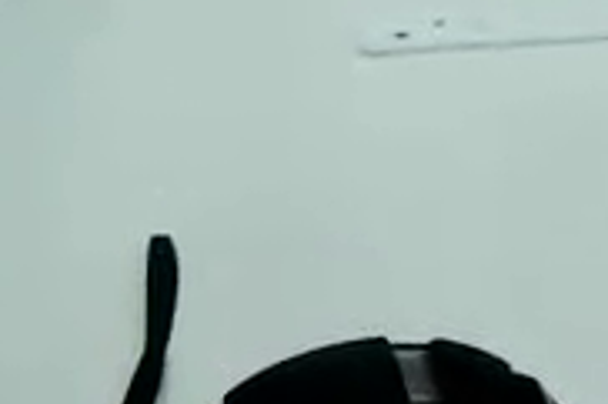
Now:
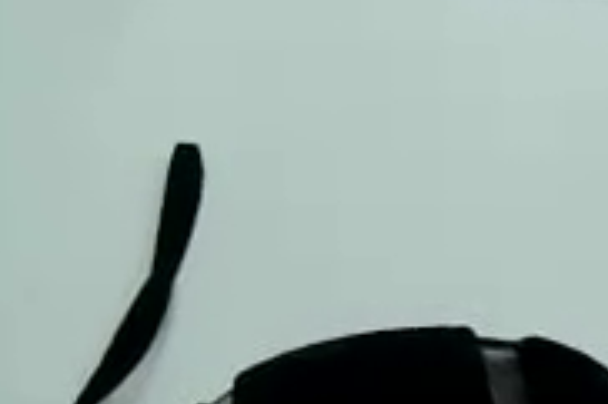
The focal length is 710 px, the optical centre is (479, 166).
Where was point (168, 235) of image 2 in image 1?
[154, 317]
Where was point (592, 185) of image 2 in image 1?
[516, 221]
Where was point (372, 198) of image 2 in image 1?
[324, 260]
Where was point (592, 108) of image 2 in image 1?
[512, 153]
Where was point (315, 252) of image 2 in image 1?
[282, 312]
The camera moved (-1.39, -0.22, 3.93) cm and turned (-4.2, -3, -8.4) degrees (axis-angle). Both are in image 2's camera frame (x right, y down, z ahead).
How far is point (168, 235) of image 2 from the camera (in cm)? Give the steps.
In image 1: (154, 317)
Lens distortion: too large to triangulate
Depth: about 21.8 cm
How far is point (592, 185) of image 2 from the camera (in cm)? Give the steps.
In image 1: (516, 221)
Lens distortion: small
With the camera's turn undone = (516, 221) rotated by (4.2, 3, 8.4) degrees = (548, 177)
Parallax in x = 548 - 592 = -44 px
Pixels from centre = 548 - 479 = 69 px
Depth = (focal length * move right - pixels from centre * move ahead) / parallax = (710 * (-1.39) - 69 * 3.93) / (-44) = (-986.9 - 271.17) / (-44) = -1258.07 / (-44) = 28.6 cm
